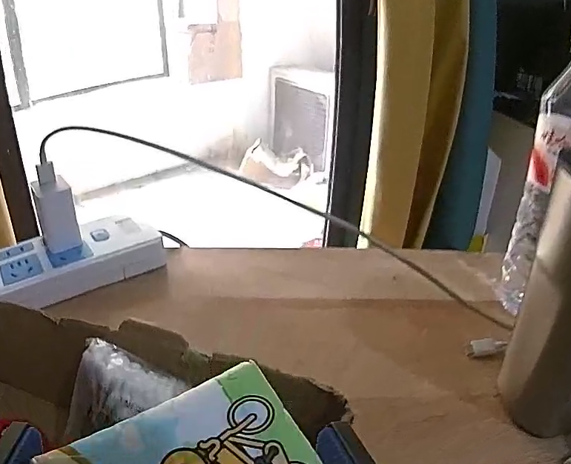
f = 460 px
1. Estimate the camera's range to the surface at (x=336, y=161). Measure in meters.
about 1.203 meters
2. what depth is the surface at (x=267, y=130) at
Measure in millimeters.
about 2188 millimeters
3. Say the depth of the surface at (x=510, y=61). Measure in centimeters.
about 125.6 centimeters
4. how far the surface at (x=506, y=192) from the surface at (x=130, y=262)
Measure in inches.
about 39.1 inches
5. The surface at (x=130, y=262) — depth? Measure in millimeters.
about 349 millimeters
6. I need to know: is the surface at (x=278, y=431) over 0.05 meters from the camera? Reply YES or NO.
YES
